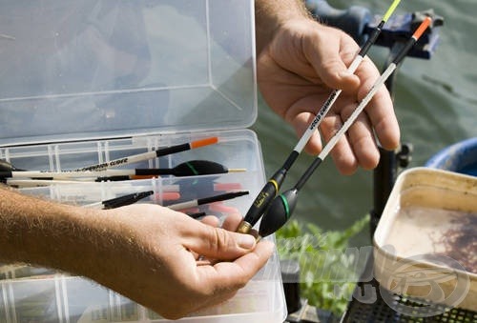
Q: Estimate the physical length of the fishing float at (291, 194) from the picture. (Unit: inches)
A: close to 9.8 inches
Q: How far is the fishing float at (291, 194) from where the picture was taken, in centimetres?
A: It's 105.1 centimetres away.
